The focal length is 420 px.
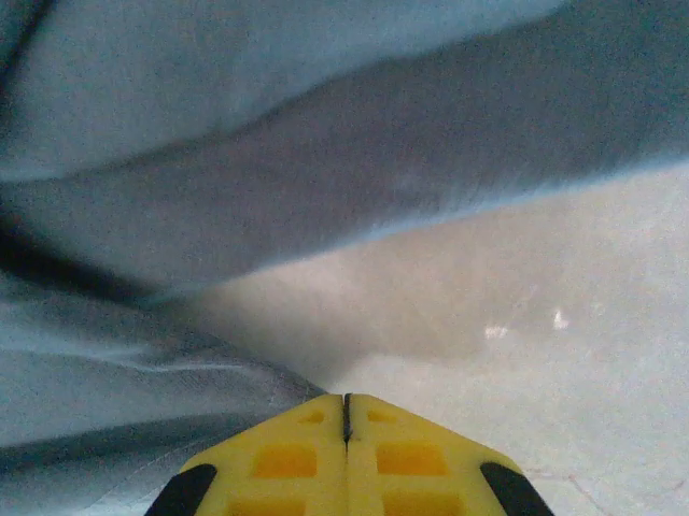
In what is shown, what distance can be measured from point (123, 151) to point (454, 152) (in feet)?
0.209

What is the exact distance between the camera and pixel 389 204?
8.4cm

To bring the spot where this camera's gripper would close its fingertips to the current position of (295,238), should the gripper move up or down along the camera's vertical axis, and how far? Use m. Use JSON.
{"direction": "up", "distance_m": 0.040}

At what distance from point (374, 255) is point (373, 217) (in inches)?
0.52

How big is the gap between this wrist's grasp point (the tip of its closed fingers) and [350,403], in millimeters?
10

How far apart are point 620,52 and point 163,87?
0.075 m

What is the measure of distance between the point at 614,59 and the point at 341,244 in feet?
0.192

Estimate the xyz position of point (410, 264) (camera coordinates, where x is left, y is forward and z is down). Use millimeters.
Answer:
(-16, 96, 1)

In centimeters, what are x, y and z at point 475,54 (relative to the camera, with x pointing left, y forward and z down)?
(-2.3, 7.1, -3.5)

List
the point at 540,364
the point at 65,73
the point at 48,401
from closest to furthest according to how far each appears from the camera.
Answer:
the point at 65,73 → the point at 540,364 → the point at 48,401

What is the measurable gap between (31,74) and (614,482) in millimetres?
152

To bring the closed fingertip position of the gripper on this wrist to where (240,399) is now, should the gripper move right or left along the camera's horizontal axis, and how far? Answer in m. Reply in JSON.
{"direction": "left", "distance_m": 0.027}

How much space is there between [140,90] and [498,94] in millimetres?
62

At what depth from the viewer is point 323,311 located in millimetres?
106

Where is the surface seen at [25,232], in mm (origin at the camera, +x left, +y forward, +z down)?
(75, 100, -6)

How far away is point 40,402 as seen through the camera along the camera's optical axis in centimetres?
12.1

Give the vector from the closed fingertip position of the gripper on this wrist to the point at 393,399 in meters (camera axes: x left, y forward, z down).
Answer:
(-0.013, 0.018, 0.002)

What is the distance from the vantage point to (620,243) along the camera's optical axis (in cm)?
8.4

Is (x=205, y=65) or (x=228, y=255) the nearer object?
(x=205, y=65)

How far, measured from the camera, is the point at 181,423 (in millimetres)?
117

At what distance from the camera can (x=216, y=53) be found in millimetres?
70

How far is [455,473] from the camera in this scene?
0.060 meters

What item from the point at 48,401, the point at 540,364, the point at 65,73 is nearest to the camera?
the point at 65,73

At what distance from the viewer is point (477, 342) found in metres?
0.099

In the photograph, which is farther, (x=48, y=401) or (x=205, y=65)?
(x=48, y=401)

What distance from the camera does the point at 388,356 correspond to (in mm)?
106

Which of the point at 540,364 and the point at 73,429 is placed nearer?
the point at 540,364
